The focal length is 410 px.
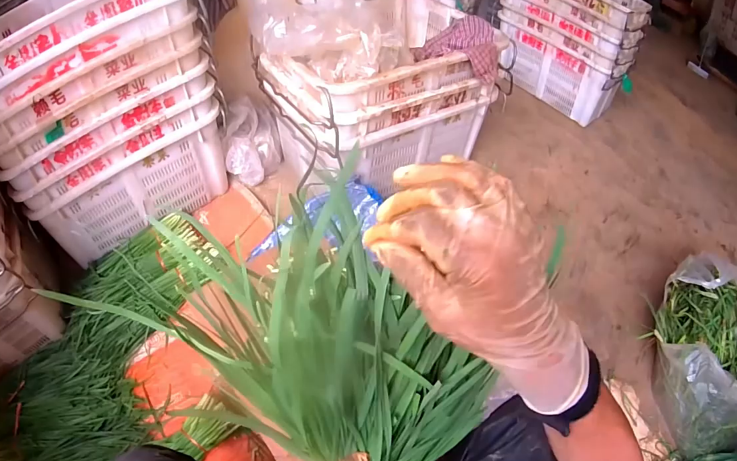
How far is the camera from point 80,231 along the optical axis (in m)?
0.94

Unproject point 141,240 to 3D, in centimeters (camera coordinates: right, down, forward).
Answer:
(-66.5, 2.7, 107.3)

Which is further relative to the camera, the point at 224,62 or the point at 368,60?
the point at 224,62

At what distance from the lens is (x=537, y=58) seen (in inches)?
67.03

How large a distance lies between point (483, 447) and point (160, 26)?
1.07 meters

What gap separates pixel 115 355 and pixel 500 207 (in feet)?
3.36

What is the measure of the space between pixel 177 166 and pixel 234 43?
1.527ft

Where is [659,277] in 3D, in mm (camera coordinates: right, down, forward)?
(1138, 169, 1282)

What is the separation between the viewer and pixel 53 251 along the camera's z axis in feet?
2.96

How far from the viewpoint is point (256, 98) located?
4.214ft

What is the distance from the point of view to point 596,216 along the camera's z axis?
137.4 cm

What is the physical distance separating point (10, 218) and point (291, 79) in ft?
2.73

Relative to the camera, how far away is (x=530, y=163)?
1.51 metres

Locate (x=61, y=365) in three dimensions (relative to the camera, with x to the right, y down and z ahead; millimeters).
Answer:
(-799, 357, 809)

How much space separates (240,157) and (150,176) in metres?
0.30

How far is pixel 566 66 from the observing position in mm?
1543

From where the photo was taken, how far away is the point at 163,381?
893mm

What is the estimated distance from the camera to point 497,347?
235 mm

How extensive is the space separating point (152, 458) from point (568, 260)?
1271 millimetres
